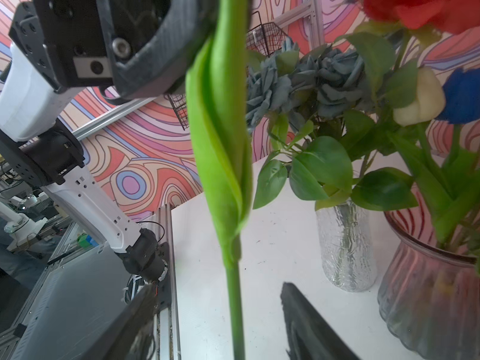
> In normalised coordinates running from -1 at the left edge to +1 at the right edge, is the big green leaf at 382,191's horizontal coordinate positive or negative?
positive
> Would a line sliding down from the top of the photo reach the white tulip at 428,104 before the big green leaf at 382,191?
yes
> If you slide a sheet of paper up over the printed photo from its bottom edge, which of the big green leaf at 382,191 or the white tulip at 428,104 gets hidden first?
the big green leaf
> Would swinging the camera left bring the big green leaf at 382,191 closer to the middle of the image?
no
